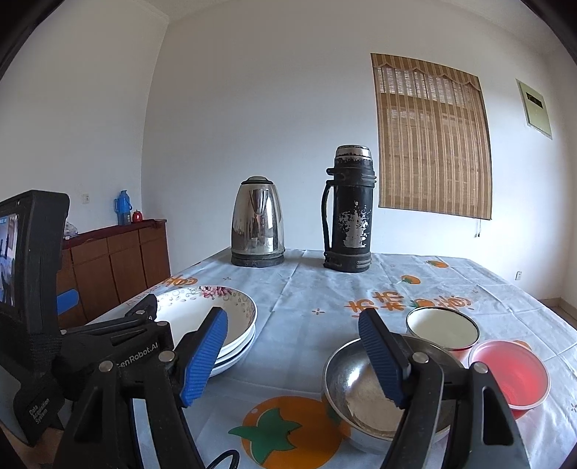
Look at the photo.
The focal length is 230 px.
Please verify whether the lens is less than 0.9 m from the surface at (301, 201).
No.

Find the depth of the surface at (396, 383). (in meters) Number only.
0.06

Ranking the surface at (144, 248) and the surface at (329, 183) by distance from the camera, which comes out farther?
surface at (144, 248)

